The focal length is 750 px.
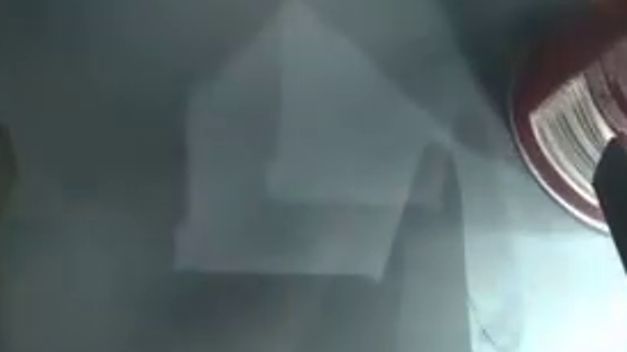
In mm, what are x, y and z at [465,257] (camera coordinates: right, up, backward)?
(36, -20, -185)

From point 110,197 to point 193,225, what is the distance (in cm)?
2.1

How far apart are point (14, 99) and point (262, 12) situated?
67mm

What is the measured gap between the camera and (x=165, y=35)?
19.3 cm

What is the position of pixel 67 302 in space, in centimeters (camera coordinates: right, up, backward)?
(-5.9, -3.0, -17.3)

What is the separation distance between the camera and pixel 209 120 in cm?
18.8

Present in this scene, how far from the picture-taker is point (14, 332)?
0.559 feet

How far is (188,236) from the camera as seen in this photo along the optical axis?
0.18 meters

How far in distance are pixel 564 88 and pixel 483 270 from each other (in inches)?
1.90

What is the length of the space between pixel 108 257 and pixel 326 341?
56 millimetres

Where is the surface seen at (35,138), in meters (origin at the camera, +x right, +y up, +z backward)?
(-0.069, 0.009, -0.182)

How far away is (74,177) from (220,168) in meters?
0.04

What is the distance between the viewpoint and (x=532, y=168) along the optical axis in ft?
0.62

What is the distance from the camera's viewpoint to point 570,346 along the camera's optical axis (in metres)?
0.18

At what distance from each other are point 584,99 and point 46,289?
127 mm

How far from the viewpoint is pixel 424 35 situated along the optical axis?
7.92 inches

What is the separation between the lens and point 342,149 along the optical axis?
0.19 m

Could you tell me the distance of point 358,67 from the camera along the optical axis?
197 mm
